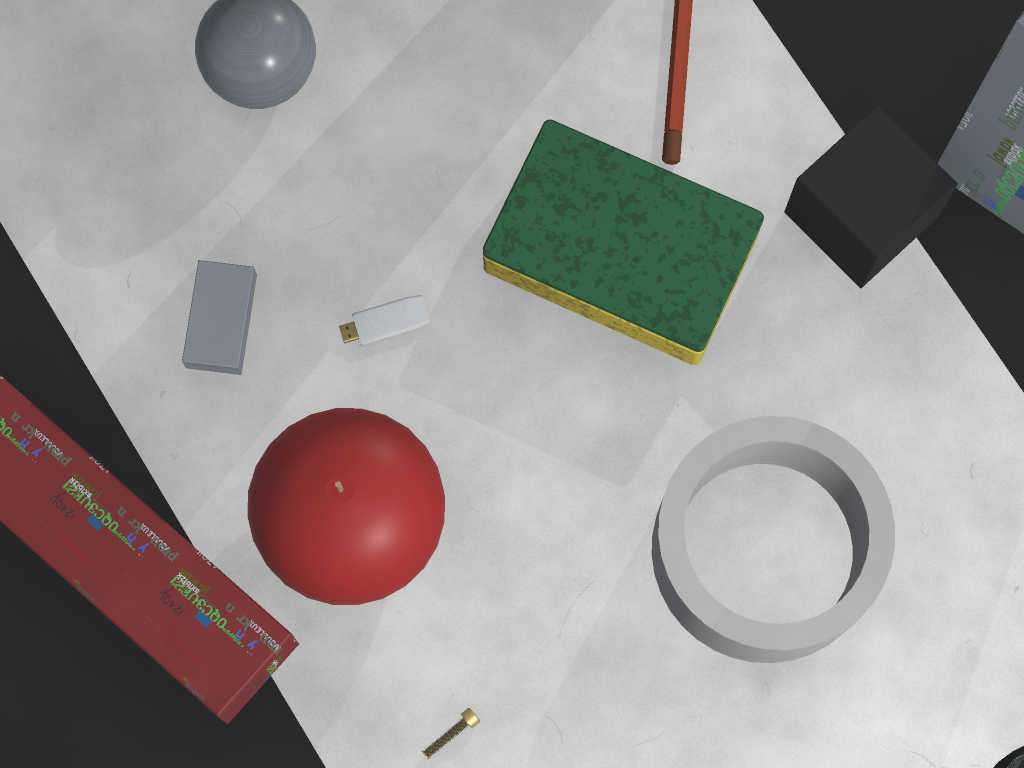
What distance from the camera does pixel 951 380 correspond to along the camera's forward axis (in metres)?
1.010

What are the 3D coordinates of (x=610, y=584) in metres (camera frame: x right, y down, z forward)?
(0.042, 0.086, 0.989)

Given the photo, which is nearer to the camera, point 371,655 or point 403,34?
point 371,655

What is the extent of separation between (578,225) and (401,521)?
0.521 feet

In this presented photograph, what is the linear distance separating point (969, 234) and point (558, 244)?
18.7 centimetres

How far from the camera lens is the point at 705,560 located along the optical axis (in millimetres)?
991

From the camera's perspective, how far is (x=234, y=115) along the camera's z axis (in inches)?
40.87

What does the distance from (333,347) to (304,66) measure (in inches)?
4.86

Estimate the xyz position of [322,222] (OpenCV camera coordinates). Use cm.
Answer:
(-8.4, -7.2, 102.6)

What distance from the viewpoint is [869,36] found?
104.8 cm

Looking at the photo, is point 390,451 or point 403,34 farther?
point 403,34

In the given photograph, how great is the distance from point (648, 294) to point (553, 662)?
16.2 centimetres

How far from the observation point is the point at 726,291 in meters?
0.987

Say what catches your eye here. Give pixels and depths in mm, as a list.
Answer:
- bolt (450,733): 969 mm
- cube (869,196): 978 mm

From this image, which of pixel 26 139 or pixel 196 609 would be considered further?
pixel 26 139

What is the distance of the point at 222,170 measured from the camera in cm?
103.2

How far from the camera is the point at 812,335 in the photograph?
1.014 meters

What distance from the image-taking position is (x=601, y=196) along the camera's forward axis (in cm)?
99.7
